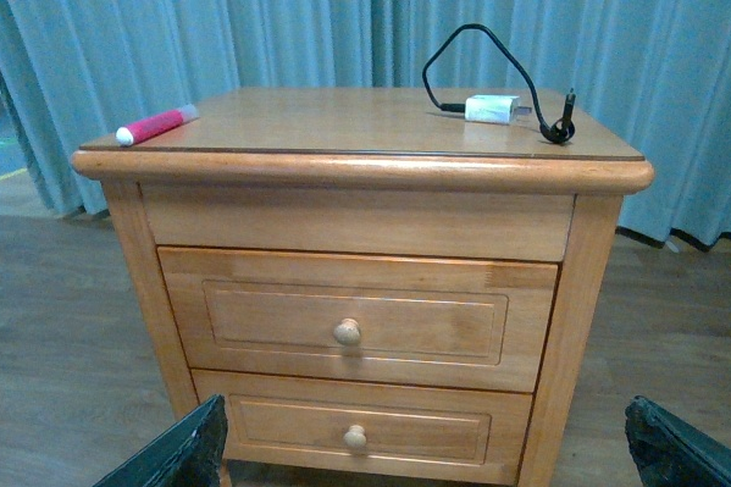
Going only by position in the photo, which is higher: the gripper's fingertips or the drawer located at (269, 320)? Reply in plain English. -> The drawer located at (269, 320) is higher in the photo.
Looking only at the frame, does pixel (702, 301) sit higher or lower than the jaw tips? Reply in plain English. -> Pixel (702, 301) is higher in the frame.
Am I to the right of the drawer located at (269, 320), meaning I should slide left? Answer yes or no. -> Yes.
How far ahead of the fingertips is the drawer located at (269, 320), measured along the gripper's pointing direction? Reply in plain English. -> Depth-wise, along the approach, the drawer located at (269, 320) lies in front of the fingers by 34.6 centimetres.
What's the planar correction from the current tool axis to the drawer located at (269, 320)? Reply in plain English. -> To line the gripper up with the drawer located at (269, 320) in its own frame, it should move 12.1 centimetres left and 20.0 centimetres down.
